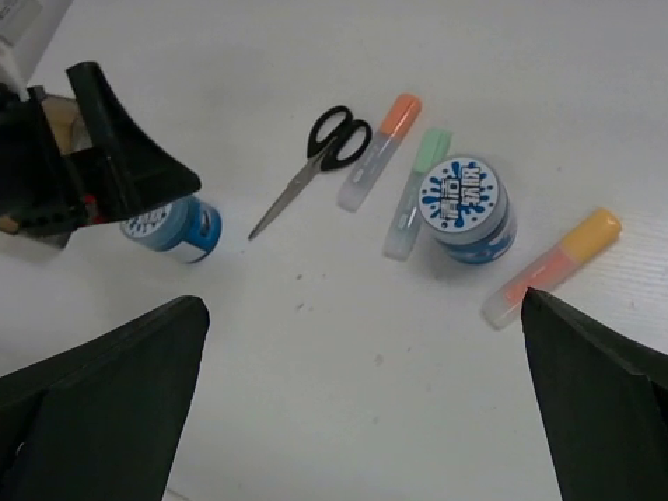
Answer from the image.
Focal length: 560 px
**Camera-to-surface at (x=419, y=468) range (m)? No need to be exact. Number only.**
0.41

**How far does the camera sit from the surface at (x=385, y=230) (m)? No need to be exact. Number only.**
0.48

**Depth reading at the surface at (x=95, y=230) (m)? No need to be exact. Number only.**
0.63

